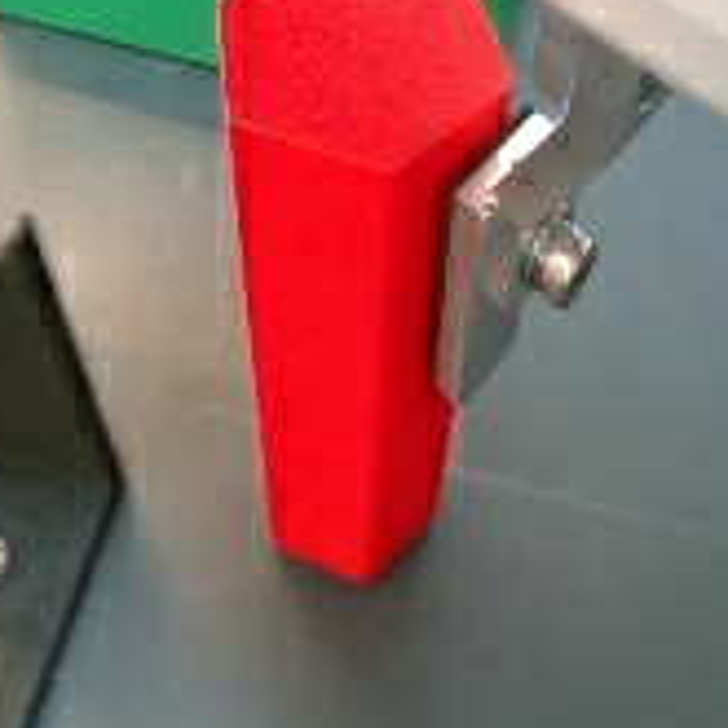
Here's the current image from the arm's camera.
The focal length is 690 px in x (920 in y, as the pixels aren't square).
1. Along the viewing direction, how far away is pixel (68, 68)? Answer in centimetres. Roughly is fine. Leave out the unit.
29
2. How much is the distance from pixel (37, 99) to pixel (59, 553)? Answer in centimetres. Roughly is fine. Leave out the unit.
17
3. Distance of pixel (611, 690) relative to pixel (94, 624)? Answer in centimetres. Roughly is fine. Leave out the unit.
13
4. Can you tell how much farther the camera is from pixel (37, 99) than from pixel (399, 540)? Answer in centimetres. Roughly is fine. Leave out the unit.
11
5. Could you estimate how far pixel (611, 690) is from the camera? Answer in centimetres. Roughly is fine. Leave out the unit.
17
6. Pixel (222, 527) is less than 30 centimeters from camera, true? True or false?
True.
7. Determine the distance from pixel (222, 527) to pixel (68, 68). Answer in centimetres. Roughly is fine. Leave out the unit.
19
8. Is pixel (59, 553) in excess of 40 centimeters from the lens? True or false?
False.
